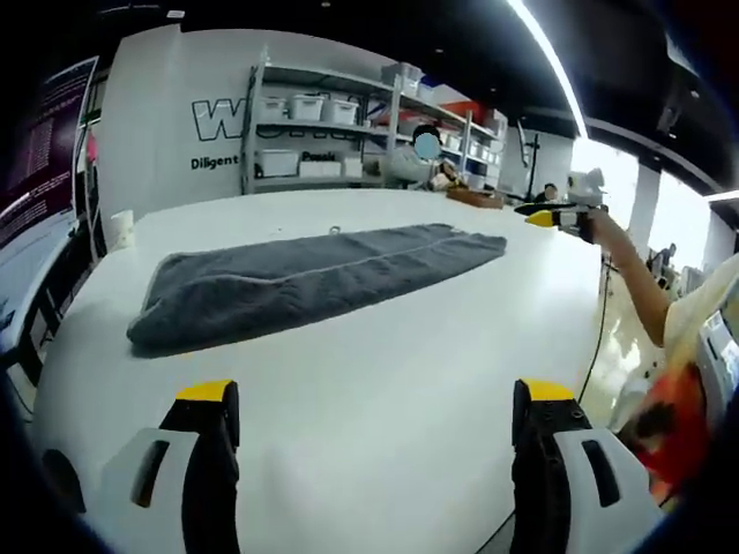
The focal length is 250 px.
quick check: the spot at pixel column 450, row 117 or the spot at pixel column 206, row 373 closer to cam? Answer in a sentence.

Comparing the spot at pixel column 450, row 117 with the spot at pixel column 206, row 373, the nearer to the camera is the spot at pixel column 206, row 373.

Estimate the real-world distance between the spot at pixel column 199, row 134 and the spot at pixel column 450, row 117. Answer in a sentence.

The spot at pixel column 199, row 134 and the spot at pixel column 450, row 117 are 3255 mm apart.

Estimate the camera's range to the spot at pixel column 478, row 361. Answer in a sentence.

The distance between the lens and the spot at pixel column 478, row 361 is 220 mm.

